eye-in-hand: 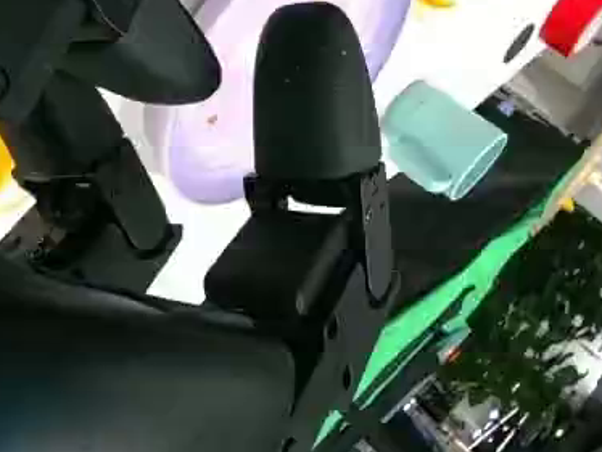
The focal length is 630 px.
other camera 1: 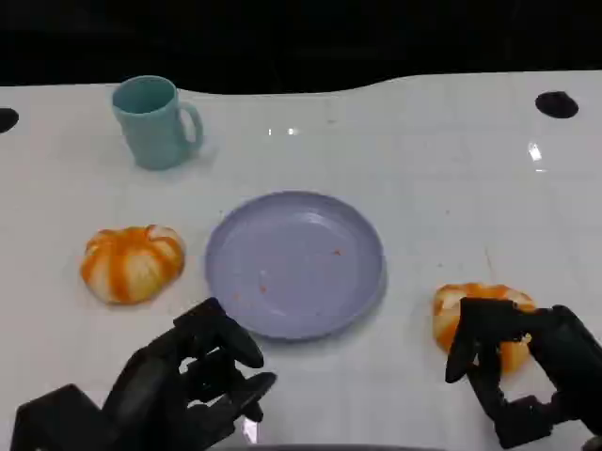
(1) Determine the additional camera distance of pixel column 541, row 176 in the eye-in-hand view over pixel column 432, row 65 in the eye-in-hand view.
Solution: Something like 610mm.
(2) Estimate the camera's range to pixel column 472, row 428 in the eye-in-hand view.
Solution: Roughly 4263mm.
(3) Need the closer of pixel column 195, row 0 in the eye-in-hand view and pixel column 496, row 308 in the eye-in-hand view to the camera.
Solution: That would be pixel column 195, row 0 in the eye-in-hand view.
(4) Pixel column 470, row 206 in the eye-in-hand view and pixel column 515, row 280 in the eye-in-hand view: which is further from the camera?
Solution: That's pixel column 515, row 280 in the eye-in-hand view.
